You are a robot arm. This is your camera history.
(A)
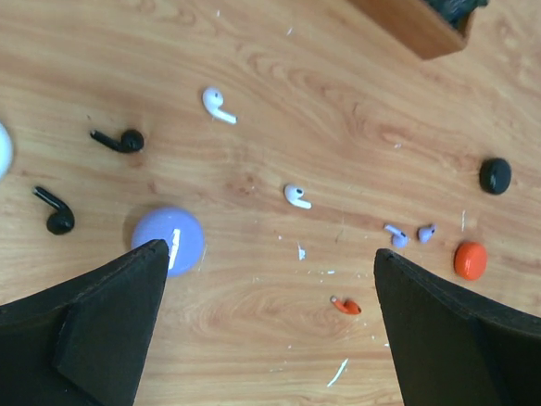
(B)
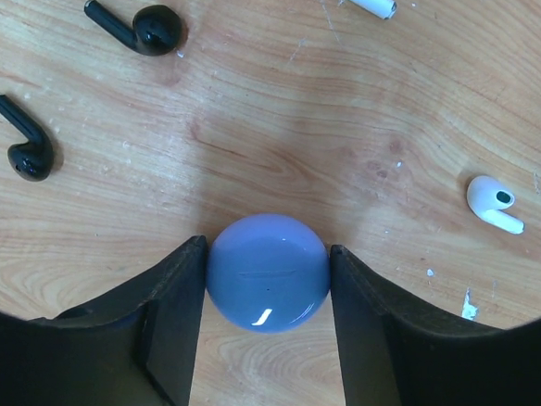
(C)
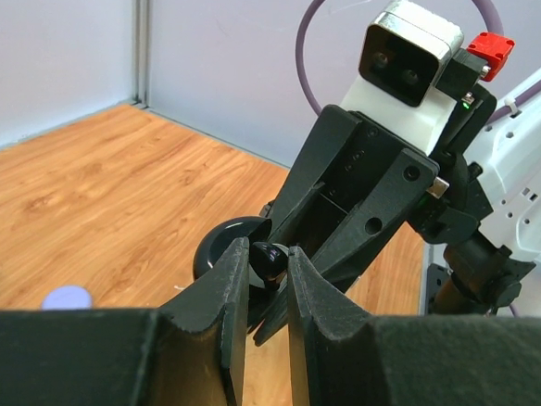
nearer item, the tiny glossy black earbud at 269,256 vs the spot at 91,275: the tiny glossy black earbud at 269,256
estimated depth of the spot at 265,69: 30.4 inches
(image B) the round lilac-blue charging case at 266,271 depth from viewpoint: 5.2 inches
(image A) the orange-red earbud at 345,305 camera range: 14.1 inches
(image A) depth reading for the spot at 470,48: 17.2 inches
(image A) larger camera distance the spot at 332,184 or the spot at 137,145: the spot at 332,184
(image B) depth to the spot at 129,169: 5.6 inches
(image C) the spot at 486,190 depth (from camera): 12.1 inches
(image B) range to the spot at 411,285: 6.2 inches
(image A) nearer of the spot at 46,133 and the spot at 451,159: the spot at 46,133
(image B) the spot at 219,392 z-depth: 6.9 inches
